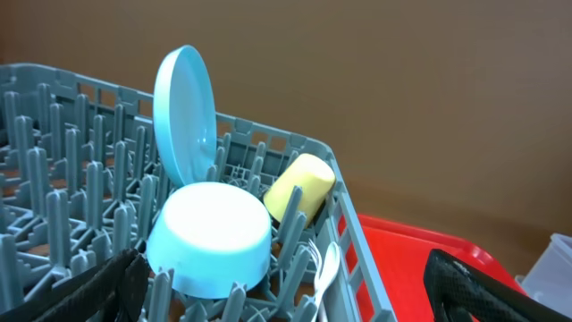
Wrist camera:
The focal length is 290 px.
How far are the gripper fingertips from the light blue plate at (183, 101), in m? Straight-line range from the fingertips to the light blue plate at (183, 101): 0.335 meters.
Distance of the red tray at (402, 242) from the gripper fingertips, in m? Distance from the claw tips to the red tray is estimated at 0.434 meters.
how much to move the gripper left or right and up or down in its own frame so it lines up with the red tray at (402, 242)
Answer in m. Aligning the claw with the red tray at (402, 242) in the tool frame takes 0.190 meters to the right and 0.255 meters down.
